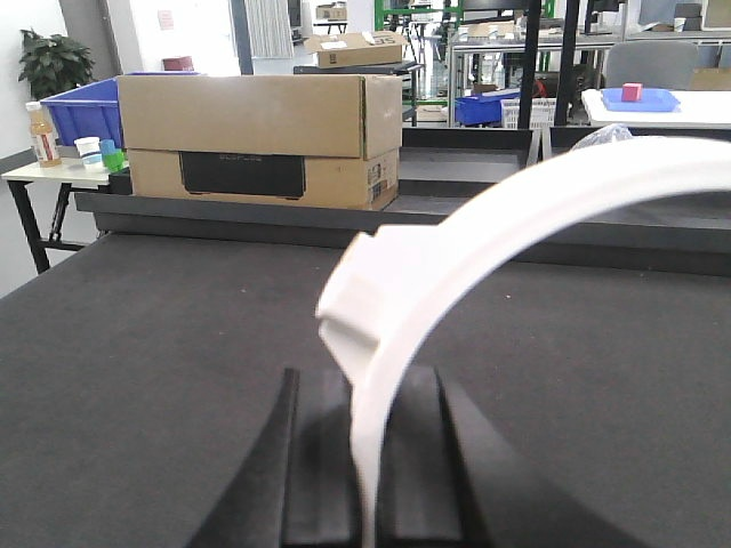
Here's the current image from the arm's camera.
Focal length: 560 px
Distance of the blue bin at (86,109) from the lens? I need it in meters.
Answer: 1.684
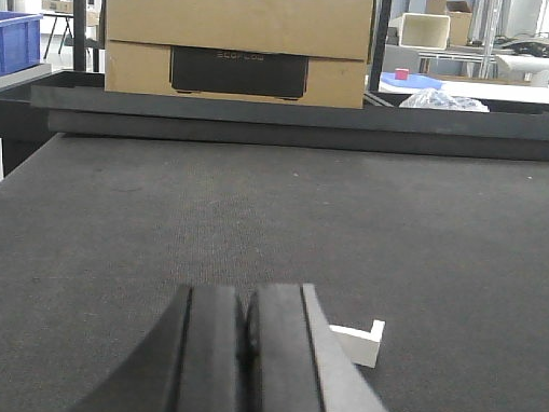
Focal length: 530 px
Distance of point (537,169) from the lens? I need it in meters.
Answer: 0.951
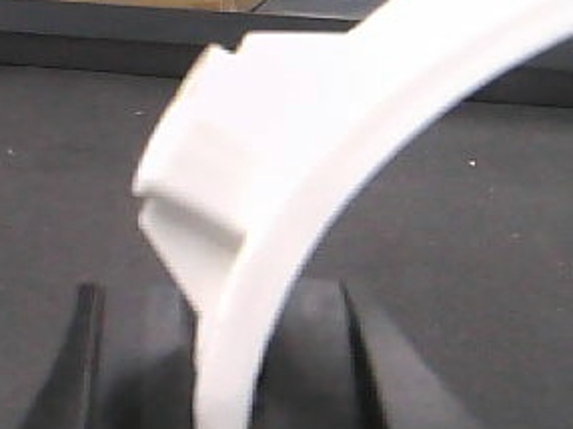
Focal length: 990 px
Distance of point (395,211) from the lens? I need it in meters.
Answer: 0.773
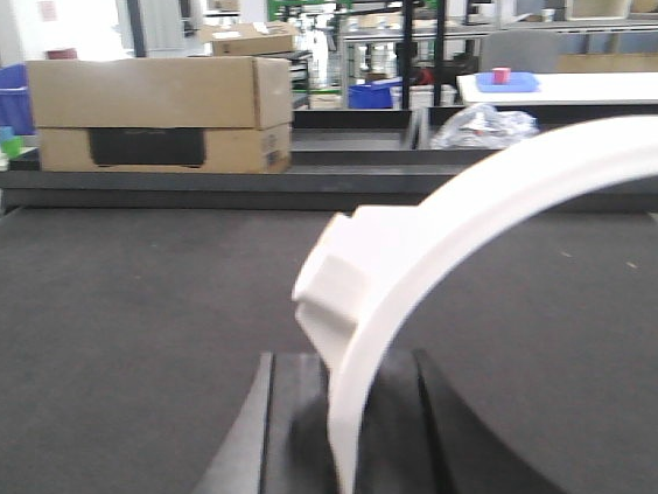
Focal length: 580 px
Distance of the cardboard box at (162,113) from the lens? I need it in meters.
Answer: 1.104
